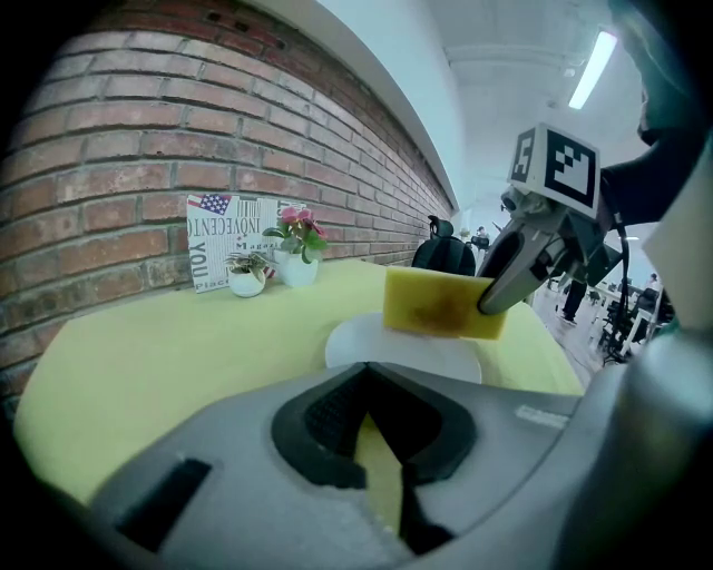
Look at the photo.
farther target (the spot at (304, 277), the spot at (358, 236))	The spot at (358, 236).
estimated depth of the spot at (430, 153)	86.9 cm.
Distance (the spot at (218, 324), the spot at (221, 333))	2.1 cm.
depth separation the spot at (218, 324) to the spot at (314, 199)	27.5 cm.
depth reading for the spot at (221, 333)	15.8 cm.
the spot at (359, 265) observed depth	55.5 cm.
